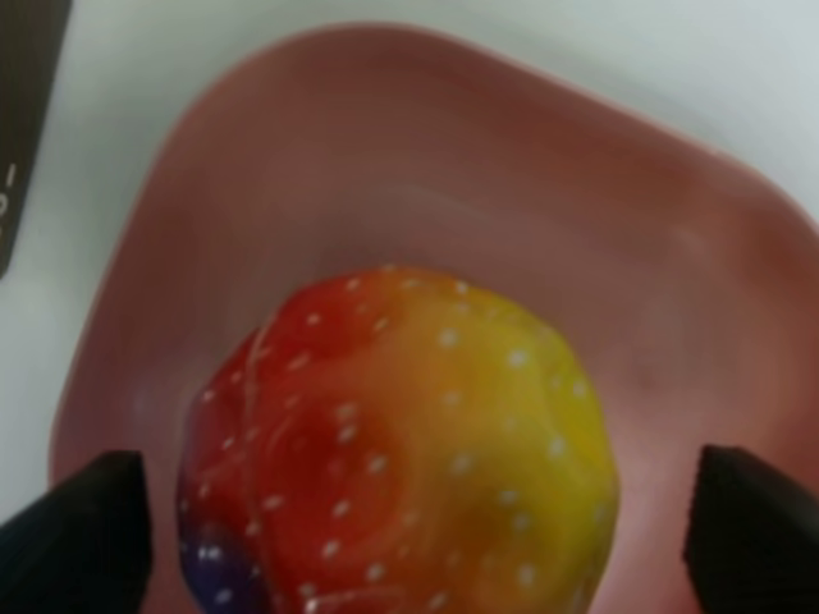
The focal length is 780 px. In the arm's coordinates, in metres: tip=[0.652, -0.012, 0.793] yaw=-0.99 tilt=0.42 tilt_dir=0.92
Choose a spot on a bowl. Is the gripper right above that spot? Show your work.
Bowl: at (602, 218)
Going straight down, the gripper lands at: (428, 501)
Gap right in the picture: about 0.029 m
Gap up in the picture: about 0.046 m
Picture right, in the arm's axes = (cos(yaw), sin(yaw)) = (cos(-0.99), sin(-0.99)) = (0.549, -0.836)
Picture up, in the arm's axes = (-sin(yaw), cos(yaw)) = (0.836, 0.549)
Move = gap right * picture right + gap up * picture up = 0.029 * (0.549, -0.836) + 0.046 * (0.836, 0.549) = (0.054, 0.001) m
New position = tip + move = (0.652, -0.012) + (0.054, 0.001) = (0.706, -0.011) m
Distance to move = sqrt(0.054^2 + 0.001^2) = 0.054 m
Lined up (within 0.02 m)? 0.054 >= 0.02, so no
